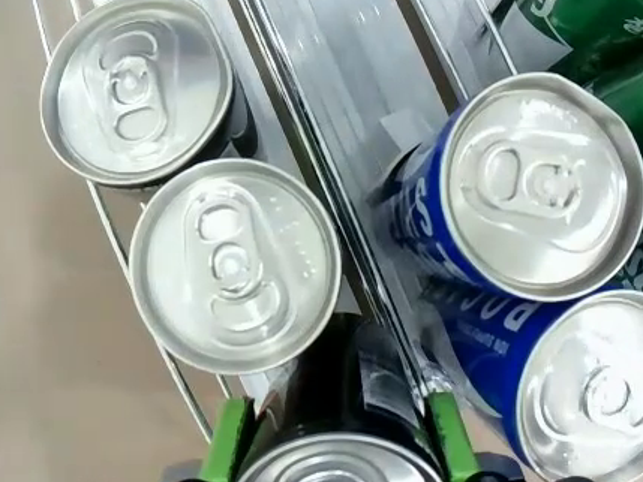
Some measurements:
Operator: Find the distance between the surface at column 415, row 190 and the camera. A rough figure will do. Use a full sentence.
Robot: Looking through the camera, the surface at column 415, row 190 is about 0.14 m away.
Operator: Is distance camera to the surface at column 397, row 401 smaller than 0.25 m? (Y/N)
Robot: Y.
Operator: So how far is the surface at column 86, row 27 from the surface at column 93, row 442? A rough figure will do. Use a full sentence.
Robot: From the surface at column 86, row 27 to the surface at column 93, row 442 it is 0.21 m.
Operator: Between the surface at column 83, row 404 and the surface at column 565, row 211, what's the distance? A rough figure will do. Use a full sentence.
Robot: The segment joining the surface at column 83, row 404 and the surface at column 565, row 211 has a length of 0.24 m.
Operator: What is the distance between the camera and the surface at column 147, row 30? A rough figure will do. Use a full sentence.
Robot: The surface at column 147, row 30 lies at roughly 0.13 m from the camera.
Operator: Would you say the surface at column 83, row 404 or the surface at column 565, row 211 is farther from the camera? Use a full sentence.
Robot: In terms of distance to the camera, between the surface at column 83, row 404 and the surface at column 565, row 211 the larger belongs to the surface at column 83, row 404.
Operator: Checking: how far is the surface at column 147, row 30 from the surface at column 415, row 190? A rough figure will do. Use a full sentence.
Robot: The actual distance between the surface at column 147, row 30 and the surface at column 415, row 190 is close to 0.08 m.
